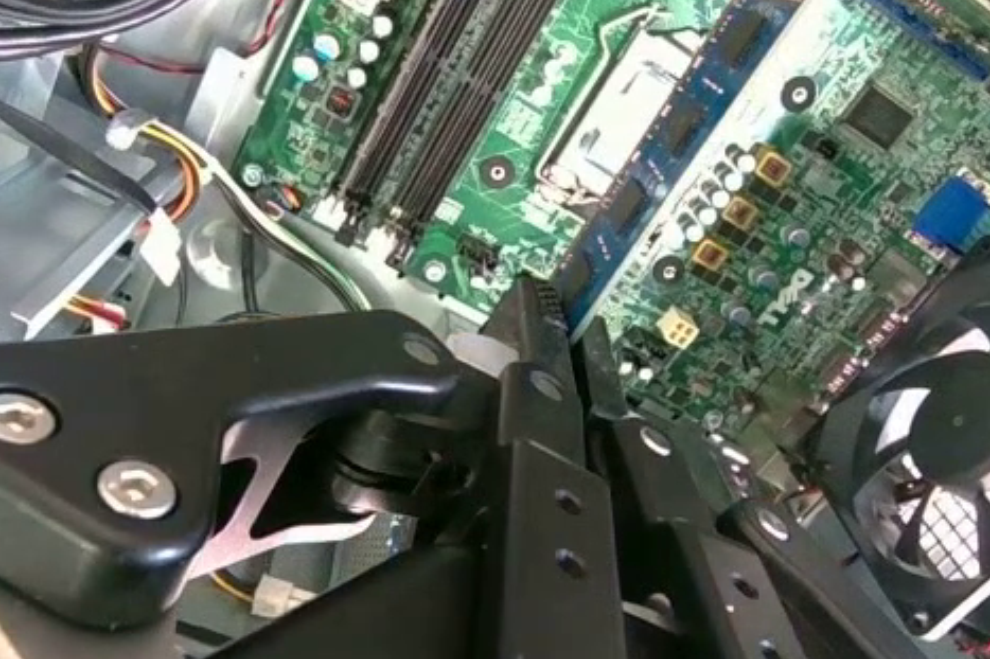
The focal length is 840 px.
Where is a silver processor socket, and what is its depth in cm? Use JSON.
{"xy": [628, 92], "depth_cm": 27.8}
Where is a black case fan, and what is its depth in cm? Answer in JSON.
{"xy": [986, 450], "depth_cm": 22.7}
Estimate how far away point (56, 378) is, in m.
0.081
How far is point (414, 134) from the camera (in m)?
0.281
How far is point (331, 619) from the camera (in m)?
0.075
